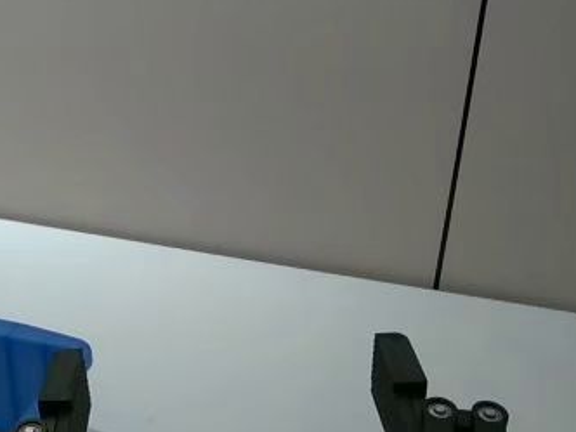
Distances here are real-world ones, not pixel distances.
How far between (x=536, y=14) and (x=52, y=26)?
0.38 meters

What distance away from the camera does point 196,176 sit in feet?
1.94

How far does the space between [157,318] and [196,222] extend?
0.393 feet

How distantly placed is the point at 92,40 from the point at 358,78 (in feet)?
0.73

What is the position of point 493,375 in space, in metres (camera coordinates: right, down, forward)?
(0.138, 0.108, 0.485)

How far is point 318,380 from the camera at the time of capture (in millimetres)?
469

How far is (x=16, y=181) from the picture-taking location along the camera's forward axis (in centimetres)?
62.7

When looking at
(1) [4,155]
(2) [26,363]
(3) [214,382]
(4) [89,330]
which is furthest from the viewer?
(1) [4,155]

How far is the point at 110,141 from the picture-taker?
1.943ft

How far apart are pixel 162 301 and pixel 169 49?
20.5 centimetres

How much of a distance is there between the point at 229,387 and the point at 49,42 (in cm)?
32.9

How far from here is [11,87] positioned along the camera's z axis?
0.59 meters

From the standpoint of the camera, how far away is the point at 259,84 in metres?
0.55

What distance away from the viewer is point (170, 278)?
0.57 metres

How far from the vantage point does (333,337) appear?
1.681 feet

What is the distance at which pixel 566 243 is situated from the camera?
21.55 inches

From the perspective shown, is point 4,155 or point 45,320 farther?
point 4,155

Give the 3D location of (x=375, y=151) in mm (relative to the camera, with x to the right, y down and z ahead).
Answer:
(68, -51, 551)

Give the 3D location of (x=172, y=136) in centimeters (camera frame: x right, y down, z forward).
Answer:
(-10.0, -6.9, 58.0)

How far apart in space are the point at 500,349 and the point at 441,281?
0.09 metres

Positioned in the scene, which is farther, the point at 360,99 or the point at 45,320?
the point at 360,99

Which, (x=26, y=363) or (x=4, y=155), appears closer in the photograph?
(x=26, y=363)

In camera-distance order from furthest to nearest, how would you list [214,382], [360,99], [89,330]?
[360,99] → [89,330] → [214,382]
